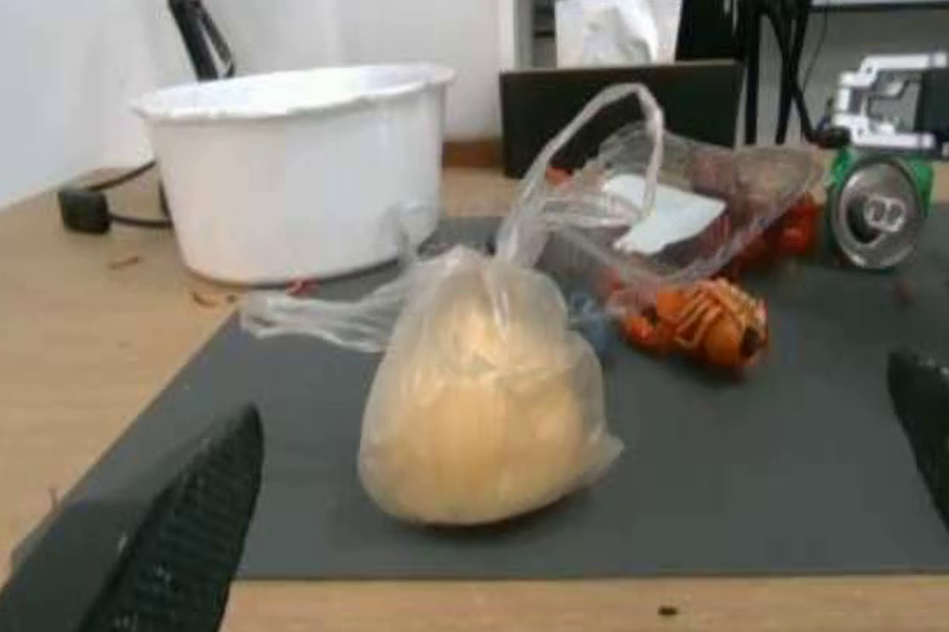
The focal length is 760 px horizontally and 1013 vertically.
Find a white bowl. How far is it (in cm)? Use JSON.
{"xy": [300, 170], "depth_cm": 47.0}
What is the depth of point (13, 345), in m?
0.448
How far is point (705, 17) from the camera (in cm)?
244.8
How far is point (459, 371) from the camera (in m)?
0.252
